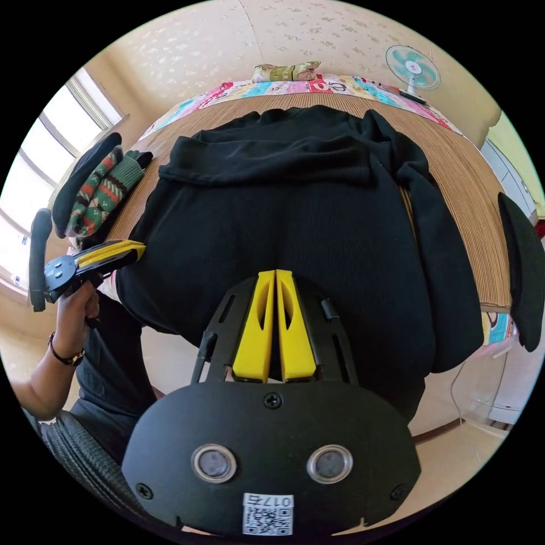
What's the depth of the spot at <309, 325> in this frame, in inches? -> 3.0in.
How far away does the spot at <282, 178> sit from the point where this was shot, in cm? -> 18.8cm.
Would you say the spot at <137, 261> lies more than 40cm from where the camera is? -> No.
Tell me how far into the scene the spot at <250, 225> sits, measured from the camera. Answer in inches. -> 7.1in.
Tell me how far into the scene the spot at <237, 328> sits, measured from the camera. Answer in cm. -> 7.6cm.
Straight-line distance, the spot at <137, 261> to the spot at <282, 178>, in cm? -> 25.8cm.
